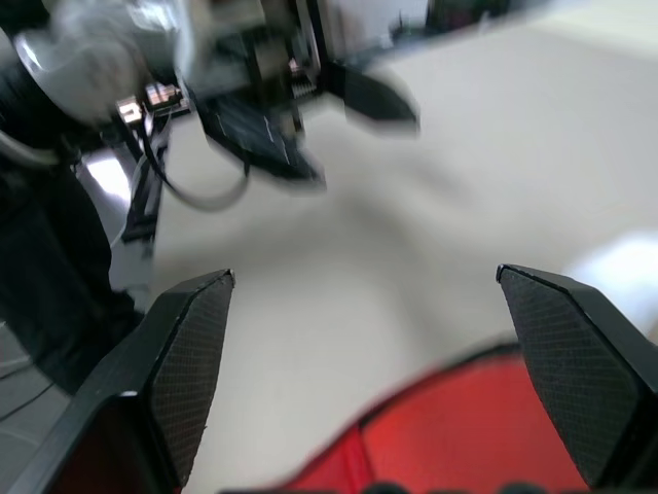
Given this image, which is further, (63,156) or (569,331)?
(63,156)

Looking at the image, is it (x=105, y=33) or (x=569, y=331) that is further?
(x=105, y=33)

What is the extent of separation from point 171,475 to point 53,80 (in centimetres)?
27.0

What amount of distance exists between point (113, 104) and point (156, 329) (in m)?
0.250

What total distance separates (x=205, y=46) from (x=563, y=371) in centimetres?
19.6

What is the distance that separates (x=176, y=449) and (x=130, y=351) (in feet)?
0.058

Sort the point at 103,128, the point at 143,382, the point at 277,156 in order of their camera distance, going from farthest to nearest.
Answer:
1. the point at 103,128
2. the point at 277,156
3. the point at 143,382

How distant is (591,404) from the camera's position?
0.222 feet

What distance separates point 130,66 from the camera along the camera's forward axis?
248mm

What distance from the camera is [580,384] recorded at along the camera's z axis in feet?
0.232

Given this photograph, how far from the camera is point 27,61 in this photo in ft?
0.796

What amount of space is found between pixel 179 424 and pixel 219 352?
0.026 m

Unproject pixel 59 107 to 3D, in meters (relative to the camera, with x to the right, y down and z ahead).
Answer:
(-0.175, -0.092, 0.265)

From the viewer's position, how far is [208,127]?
198 millimetres

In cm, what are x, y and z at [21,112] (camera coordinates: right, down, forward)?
(-20.2, -9.0, 26.7)

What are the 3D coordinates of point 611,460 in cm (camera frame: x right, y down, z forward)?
(4.6, 3.4, 6.4)

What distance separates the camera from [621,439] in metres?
0.062

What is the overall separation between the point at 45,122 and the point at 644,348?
33.8cm

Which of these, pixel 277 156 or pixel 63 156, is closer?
pixel 277 156

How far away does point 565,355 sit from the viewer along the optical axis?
0.075m

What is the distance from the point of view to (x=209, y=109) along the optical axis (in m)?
0.194

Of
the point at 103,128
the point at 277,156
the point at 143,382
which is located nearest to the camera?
the point at 143,382

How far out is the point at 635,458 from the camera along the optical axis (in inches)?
2.43
